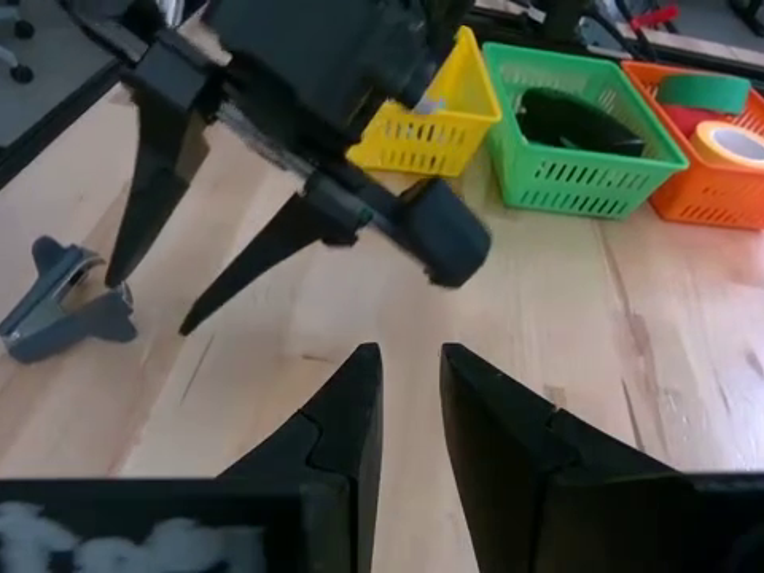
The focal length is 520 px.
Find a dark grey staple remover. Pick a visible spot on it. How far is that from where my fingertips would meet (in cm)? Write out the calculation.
Where the fingertips would meet: pixel (423, 371), depth ≈ 10.9 cm
Dark grey staple remover: pixel (42, 328), depth ≈ 22.0 cm
Forward = object depth - fingertip depth = 22.0 - 10.9 = 11.1 cm
Right of the fingertips ≈ -15.2 cm
Down from the fingertips ≈ 0.1 cm
Distance = sqrt(forward^2 + right^2 + down^2) = sqrt(11.1^2 + (-15.2)^2 + 0.1^2) = 18.8 cm
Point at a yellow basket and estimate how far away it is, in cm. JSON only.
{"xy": [416, 144], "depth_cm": 34.0}
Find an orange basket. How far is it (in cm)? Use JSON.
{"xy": [742, 198], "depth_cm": 34.5}
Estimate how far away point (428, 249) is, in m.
0.180
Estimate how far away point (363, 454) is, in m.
0.065
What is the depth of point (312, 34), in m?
0.162
